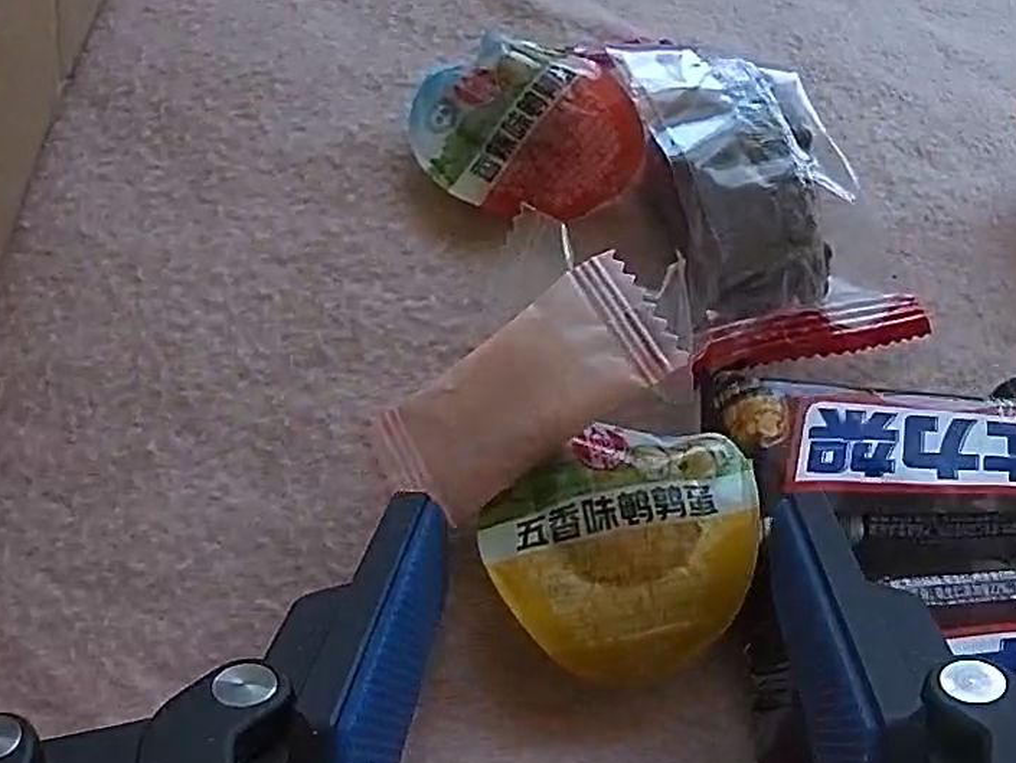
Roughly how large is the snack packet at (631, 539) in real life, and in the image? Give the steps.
Actual size ≈ 3.4 cm
Endpoints: (565, 451), (709, 642)
Size in pixels = sqrt((709 - 565)^2 + (642 - 451)^2) = 239 px
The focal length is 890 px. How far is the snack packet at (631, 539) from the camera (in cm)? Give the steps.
Distance from the camera = focal length * actual size / size in pixels = 890 * 3.4 / 239 = 12.7 cm
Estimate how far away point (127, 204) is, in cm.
14.4
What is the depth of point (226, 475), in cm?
12.1
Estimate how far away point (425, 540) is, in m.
0.109
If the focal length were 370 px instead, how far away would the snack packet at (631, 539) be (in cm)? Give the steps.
Distance from the camera = focal length * actual size / size in pixels = 370 * 3.4 / 239 = 5.3 cm
